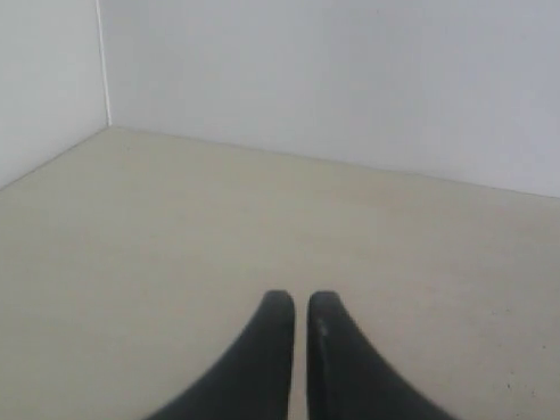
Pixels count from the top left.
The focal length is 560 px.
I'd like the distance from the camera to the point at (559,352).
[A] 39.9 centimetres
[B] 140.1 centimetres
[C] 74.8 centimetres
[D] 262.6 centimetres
[A] 39.9 centimetres
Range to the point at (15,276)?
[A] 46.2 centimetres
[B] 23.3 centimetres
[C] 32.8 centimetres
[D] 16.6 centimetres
[A] 46.2 centimetres
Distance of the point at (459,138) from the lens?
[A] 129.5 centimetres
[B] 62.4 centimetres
[B] 62.4 centimetres
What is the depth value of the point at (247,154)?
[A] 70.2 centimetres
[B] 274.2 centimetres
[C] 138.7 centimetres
[A] 70.2 centimetres
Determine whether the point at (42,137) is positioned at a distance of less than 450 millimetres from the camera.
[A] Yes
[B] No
[B] No
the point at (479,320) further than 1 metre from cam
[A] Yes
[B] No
[B] No
